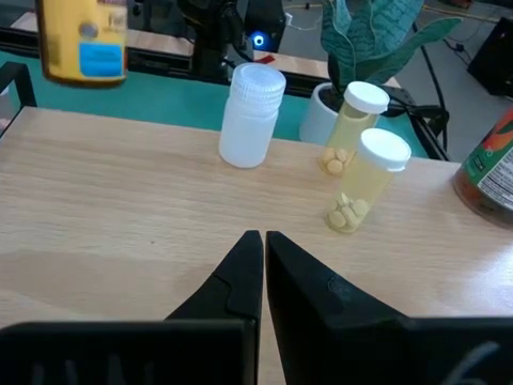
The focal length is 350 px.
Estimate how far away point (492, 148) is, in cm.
22.8
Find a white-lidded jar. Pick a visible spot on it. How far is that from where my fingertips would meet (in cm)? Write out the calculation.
Where the fingertips would meet: at (271, 250), depth ≈ 10.9 cm
White-lidded jar: at (259, 81), depth ≈ 19.8 cm
Forward = object depth - fingertip depth = 19.8 - 10.9 = 8.9 cm
Right of the fingertips ≈ 0.2 cm
Down from the fingertips ≈ -8.0 cm
Straight-line distance = sqrt(forward^2 + right^2 + down^2) = sqrt(8.9^2 + 0.2^2 + (-8.0)^2) = 12.0 cm
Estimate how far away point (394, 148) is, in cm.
17.3
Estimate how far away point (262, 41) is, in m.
1.874
